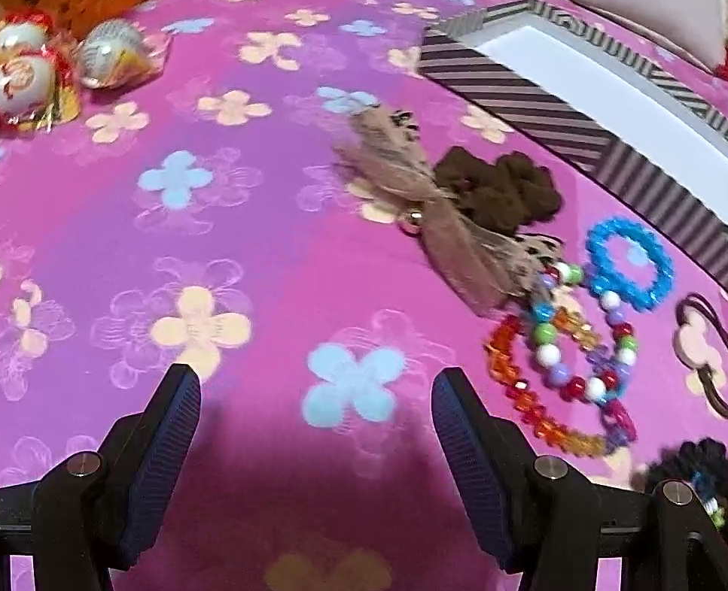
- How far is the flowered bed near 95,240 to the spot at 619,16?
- Roughly 37.8 inches.
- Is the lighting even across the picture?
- No, a darker shadow falls on the area between the gripper fingers at the bottom.
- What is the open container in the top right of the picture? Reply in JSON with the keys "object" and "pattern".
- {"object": "box", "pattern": "striped"}
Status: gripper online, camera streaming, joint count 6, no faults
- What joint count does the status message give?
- The status message gives a joint count of 6.
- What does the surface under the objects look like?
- It is a pink and purple cloth printed with flowers.
